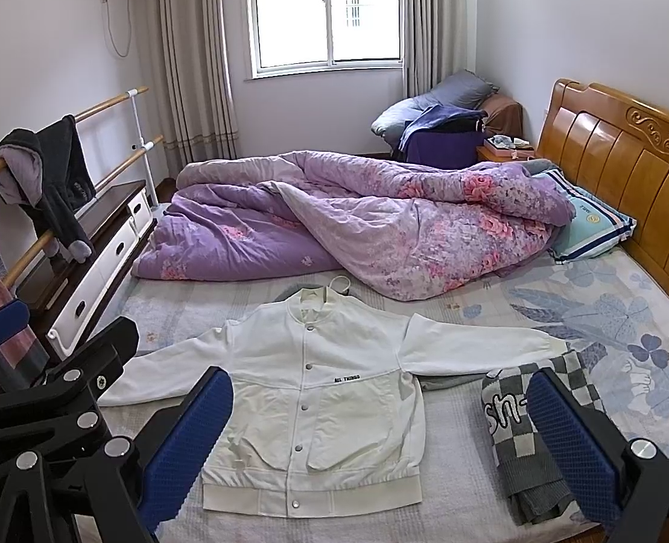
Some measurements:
Query: What is the true 3D distance from the spot at pixel (449, 180) to the spot at pixel (268, 433)?
Result: 1.07 metres
Query: What is the direct line distance between the spot at pixel (128, 150) and the spot at pixel (455, 393)?
Result: 3.15 metres
Query: In this image, which is closer: the spot at pixel (157, 46) or the spot at pixel (449, 180)?
Result: the spot at pixel (449, 180)
Query: Which of the spot at pixel (335, 203) or the spot at pixel (455, 393) is the shorter distance from the camera?
Result: the spot at pixel (455, 393)
